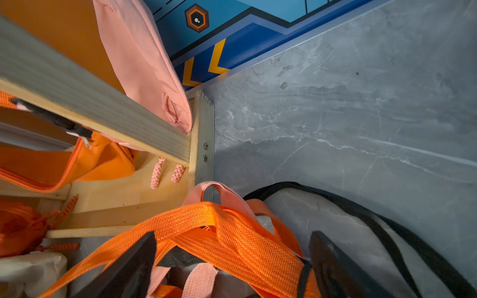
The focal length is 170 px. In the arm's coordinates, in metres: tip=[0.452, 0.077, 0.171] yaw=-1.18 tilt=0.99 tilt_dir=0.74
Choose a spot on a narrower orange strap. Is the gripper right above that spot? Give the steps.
Narrower orange strap: at (260, 205)
Where the gripper would land: (265, 237)
Error right in the picture ≈ -0.028 m
Error up in the picture ≈ 0.033 m
Picture right, in the arm's axes = (cos(yaw), sin(yaw)) = (cos(-1.18), sin(-1.18)) = (0.381, -0.925)
Picture up, in the arm's axes = (-sin(yaw), cos(yaw)) = (0.925, 0.381)
Move = error right × picture right + error up × picture up = -0.028 × (0.381, -0.925) + 0.033 × (0.925, 0.381) = (0.020, 0.038) m
Goal = tip + move = (0.452, 0.077) + (0.020, 0.038) = (0.472, 0.115) m
Distance to move = √(0.020² + 0.038²) = 0.043 m
Lined up (within 0.02 m)? 0.043 ≥ 0.02, so no
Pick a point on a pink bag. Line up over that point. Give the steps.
Pink bag: at (136, 62)
Where the gripper would land: (265, 237)
Error right in the picture ≈ -0.184 m
Error up in the picture ≈ 0.236 m
Picture right, in the arm's axes = (cos(yaw), sin(yaw)) = (cos(-1.18), sin(-1.18)) = (0.381, -0.925)
Picture up, in the arm's axes = (-sin(yaw), cos(yaw)) = (0.925, 0.381)
Move = error right × picture right + error up × picture up = -0.184 × (0.381, -0.925) + 0.236 × (0.925, 0.381) = (0.148, 0.260) m
Goal = tip + move = (0.452, 0.077) + (0.148, 0.260) = (0.600, 0.337) m
Distance to move = √(0.148² + 0.260²) = 0.299 m
Lined up already (within 0.02 m)? 0.299 ≥ 0.02, so no
